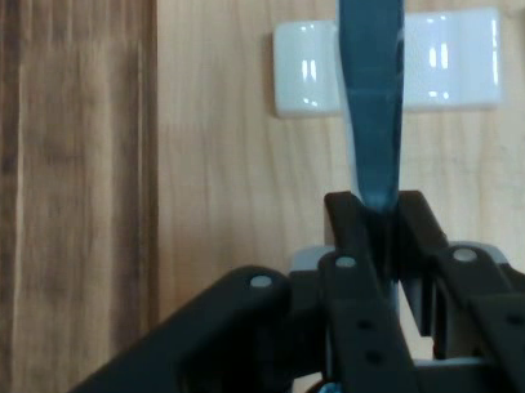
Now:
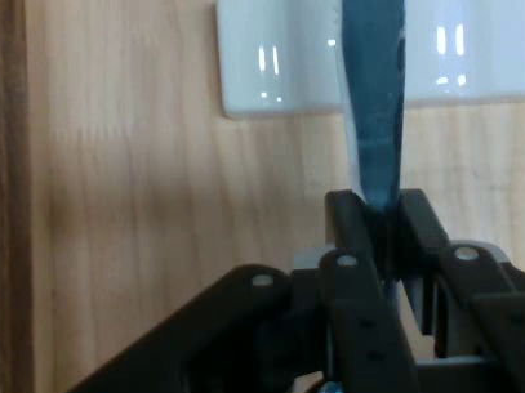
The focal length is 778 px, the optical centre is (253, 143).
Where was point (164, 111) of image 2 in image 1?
[230, 111]
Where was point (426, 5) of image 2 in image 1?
[422, 39]
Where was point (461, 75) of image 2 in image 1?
[446, 91]
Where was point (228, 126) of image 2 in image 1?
[278, 124]
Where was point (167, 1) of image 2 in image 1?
[234, 32]
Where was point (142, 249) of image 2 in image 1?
[210, 210]
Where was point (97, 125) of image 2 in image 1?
[180, 120]
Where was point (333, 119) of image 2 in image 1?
hidden
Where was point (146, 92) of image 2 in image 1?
[217, 96]
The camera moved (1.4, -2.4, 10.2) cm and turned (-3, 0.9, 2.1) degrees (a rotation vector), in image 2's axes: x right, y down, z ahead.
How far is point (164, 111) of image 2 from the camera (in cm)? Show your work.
In image 1: (230, 111)
Lens distortion: small
With the camera's turn undone = (230, 111) rotated by (3, -0.9, -2.1) degrees = (216, 71)
Shift in x = 216 - 164 = 52 px
Pixels from centre = 216 - 253 = -37 px
Depth = (focal length * move right - pixels from centre * move ahead) / shift = (778 * 1.4 - (-37) * 10.2) / 52 = (1089.2 - (-377.4)) / 52 = 1466.6 / 52 = 28.2 cm
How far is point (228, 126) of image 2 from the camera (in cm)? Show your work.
In image 1: (278, 124)
Lens distortion: small
With the camera's turn undone = (278, 124) rotated by (3, -0.9, -2.1) degrees = (264, 82)
Shift in y = 82 - 126 = -44 px
Pixels from centre = 82 - 143 = -61 px
Depth = (focal length * move down - pixels from centre * move ahead) / shift = (778 * (-2.4) - (-61) * 10.2) / (-44) = (-1867.2 - (-622.2)) / (-44) = -1245 / (-44) = 28.3 cm
